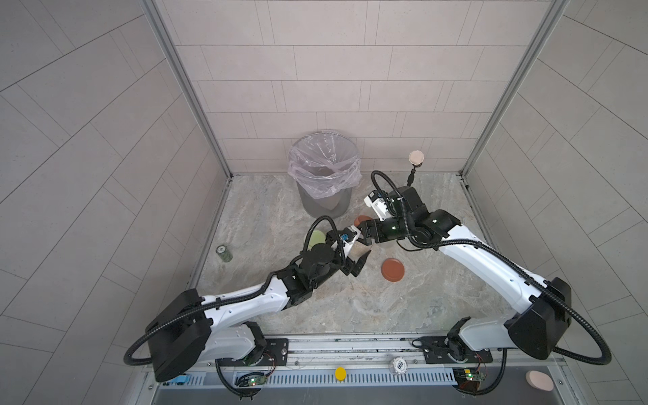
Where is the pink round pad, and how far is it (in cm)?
(532, 377), 68.1 cm
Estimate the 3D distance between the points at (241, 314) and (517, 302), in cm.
50.2
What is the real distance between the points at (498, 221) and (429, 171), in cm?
38.2
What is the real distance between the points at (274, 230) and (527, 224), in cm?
92.6
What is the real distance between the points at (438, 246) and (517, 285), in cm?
15.1
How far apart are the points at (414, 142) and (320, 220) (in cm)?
76.1
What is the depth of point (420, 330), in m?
0.791
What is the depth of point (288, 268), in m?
0.630
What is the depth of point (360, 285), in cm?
87.8
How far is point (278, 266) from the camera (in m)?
0.916
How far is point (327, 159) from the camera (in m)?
1.017
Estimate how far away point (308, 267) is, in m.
0.567
